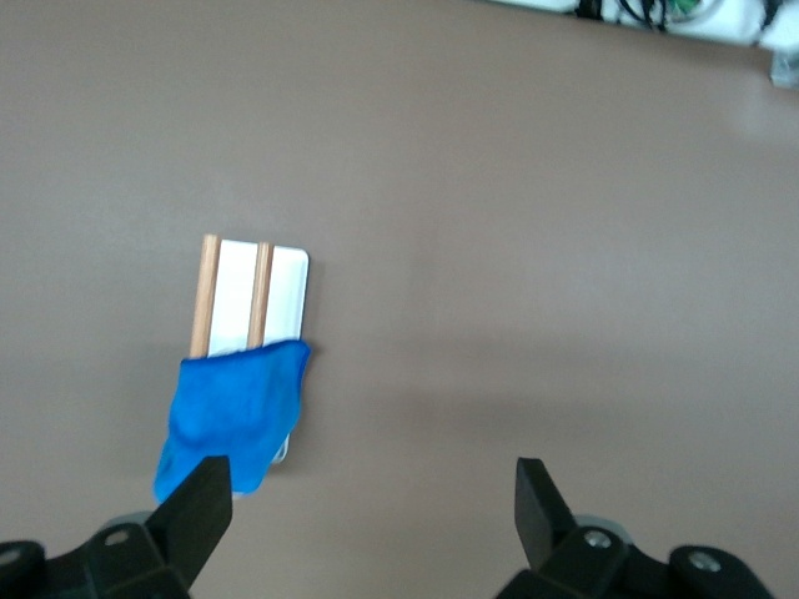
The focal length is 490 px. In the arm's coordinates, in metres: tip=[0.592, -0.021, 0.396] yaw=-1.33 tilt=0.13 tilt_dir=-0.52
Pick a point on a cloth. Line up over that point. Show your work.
Cloth: pixel (234, 411)
Spot straight below the gripper: (365, 360)
Gap right in the picture ≈ -0.122 m
Gap up in the picture ≈ -0.032 m
Picture right, in the arm's axes = (cos(yaw), sin(yaw)) = (cos(-1.33), sin(-1.33)) = (0.238, -0.971)
Picture up, in the arm's axes = (-sin(yaw), cos(yaw)) = (0.971, 0.238)
Move = gap right × picture right + gap up × picture up = -0.122 × (0.238, -0.971) + (-0.032) × (0.971, 0.238) = (-0.060, 0.111) m
Target = tip + move = (0.592, -0.021) + (-0.060, 0.111) = (0.532, 0.090) m
Length of the move = √((-0.060)² + 0.111²) = 0.126 m
Lined up to begin with (within 0.02 m)? 0.126 ≥ 0.02, so no
